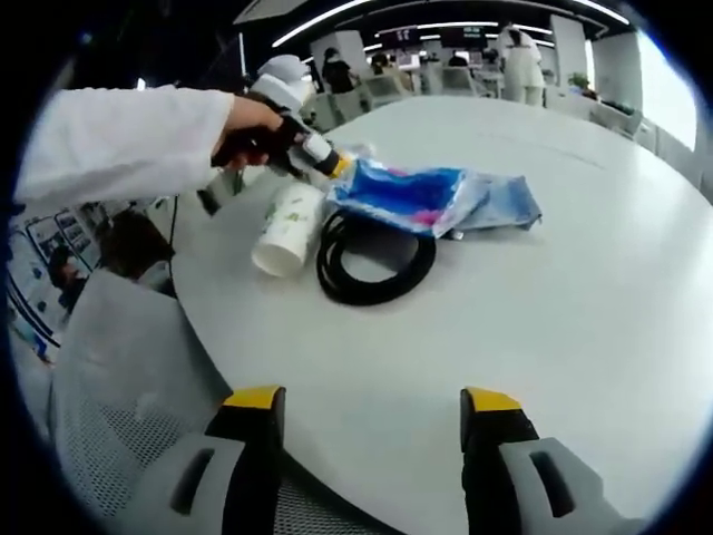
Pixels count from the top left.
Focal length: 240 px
The white paper cup at pixel (284, 216) sits 20.5 cm from the camera.
The image puts the blue bag at pixel (433, 195) at a depth of 18.7 cm.
Of pixel (204, 276) and pixel (243, 157), the more distant from the viewpoint is pixel (204, 276).
Of the two, pixel (386, 115) and pixel (425, 233), the farther is pixel (386, 115).
Of pixel (392, 187) and pixel (528, 175), the shallower in depth is pixel (392, 187).
